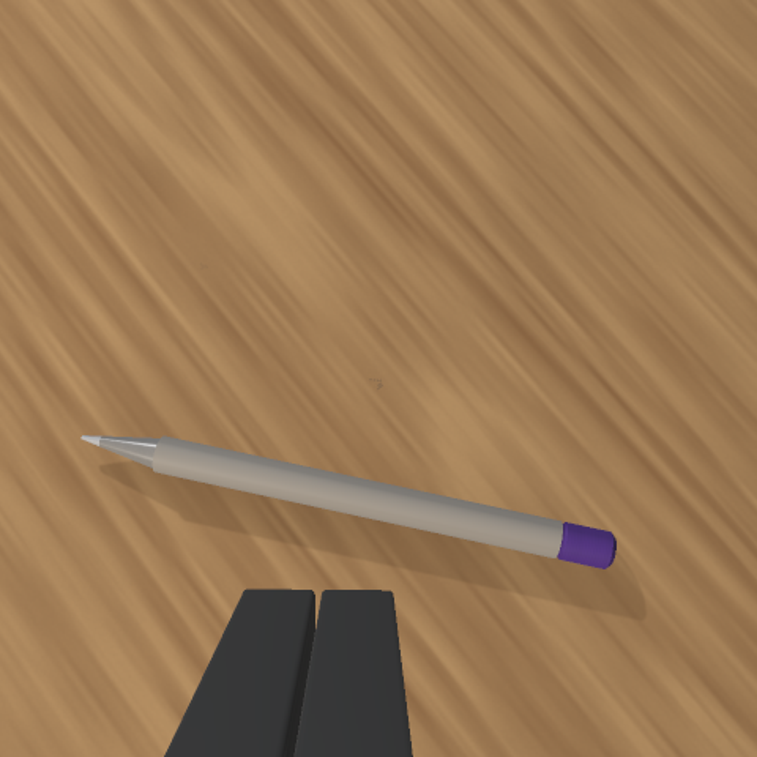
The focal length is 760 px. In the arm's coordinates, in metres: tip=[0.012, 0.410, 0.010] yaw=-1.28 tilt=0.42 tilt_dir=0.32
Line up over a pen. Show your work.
Pen: pixel (368, 499)
Going straight down, the gripper lands at: (350, 609)
Gap right in the picture ≈ 0.004 m
Gap up in the picture ≈ 0.023 m
Picture right, in the arm's axes = (cos(yaw), sin(yaw)) = (cos(-1.28), sin(-1.28)) = (0.287, -0.958)
Picture up, in the arm's axes = (-sin(yaw), cos(yaw)) = (0.958, 0.287)
Move = gap right × picture right + gap up × picture up = 0.004 × (0.287, -0.958) + 0.023 × (0.958, 0.287) = (0.023, 0.003) m
New position = tip + move = (0.012, 0.410) + (0.023, 0.003) = (0.035, 0.413) m
Distance to move = √(0.023² + 0.003²) = 0.023 m
Already lined up (within 0.02 m)? 0.023 ≥ 0.02, so no
